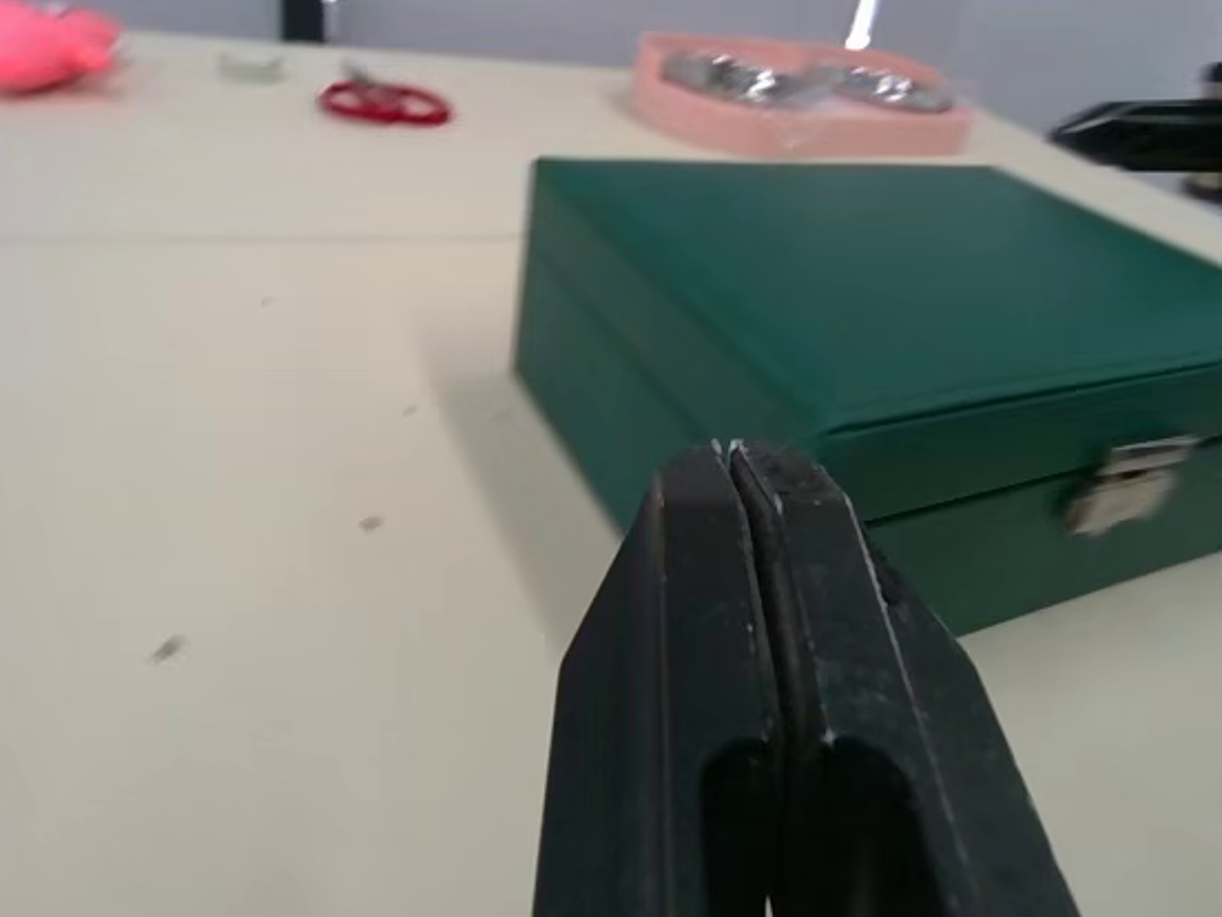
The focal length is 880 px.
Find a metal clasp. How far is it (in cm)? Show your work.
Location: (1130, 486)
Endpoints: (1092, 534), (1167, 438)
Size in pixels = sqrt((1167 - 1092)^2 + (534 - 438)^2) = 122 px
True size: about 3.3 cm
Depth = focal length * true size / size in pixels = 880 * 3.3 / 122 = 23.8 cm
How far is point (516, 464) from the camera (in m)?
0.285
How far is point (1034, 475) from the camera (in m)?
0.217
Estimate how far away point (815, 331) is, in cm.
20.7
